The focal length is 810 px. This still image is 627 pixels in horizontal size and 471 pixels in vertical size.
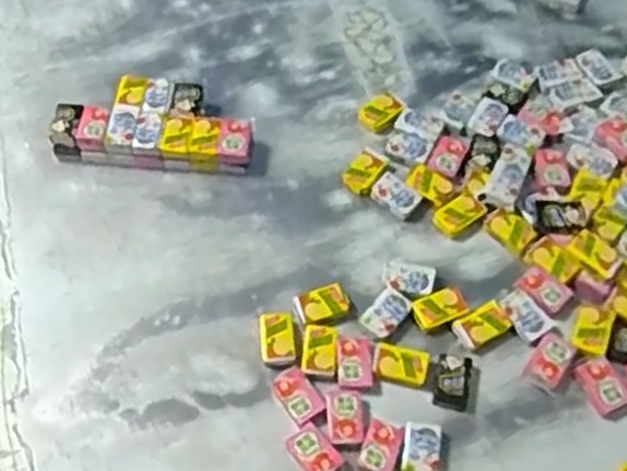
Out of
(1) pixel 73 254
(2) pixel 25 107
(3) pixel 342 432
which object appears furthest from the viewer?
(2) pixel 25 107

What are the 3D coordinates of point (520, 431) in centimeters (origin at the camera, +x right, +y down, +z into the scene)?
(10.1, 9.6, 40.8)

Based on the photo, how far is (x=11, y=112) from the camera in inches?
19.91

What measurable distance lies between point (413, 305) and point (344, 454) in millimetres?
86

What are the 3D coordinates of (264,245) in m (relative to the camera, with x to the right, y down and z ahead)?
(-0.028, 0.006, 0.457)

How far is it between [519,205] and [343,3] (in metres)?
0.193

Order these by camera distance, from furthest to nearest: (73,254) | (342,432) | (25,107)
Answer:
(25,107)
(73,254)
(342,432)

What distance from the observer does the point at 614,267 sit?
1.432ft

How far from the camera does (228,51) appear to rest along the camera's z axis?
1.742 ft

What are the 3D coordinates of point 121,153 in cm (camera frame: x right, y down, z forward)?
(-11.4, -4.8, 47.4)

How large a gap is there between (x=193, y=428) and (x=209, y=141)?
0.166m

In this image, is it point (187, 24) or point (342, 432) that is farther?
point (187, 24)

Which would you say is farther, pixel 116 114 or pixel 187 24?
pixel 187 24

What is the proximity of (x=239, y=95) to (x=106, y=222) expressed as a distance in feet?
0.391

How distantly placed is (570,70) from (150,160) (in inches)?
10.46

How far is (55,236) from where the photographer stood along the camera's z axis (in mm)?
456

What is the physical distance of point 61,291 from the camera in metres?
0.438

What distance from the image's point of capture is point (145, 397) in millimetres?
409

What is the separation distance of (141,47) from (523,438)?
336 millimetres

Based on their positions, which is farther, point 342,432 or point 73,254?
point 73,254

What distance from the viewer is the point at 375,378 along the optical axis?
41.4 cm

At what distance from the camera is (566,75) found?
51.3 cm

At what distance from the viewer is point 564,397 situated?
0.415 m
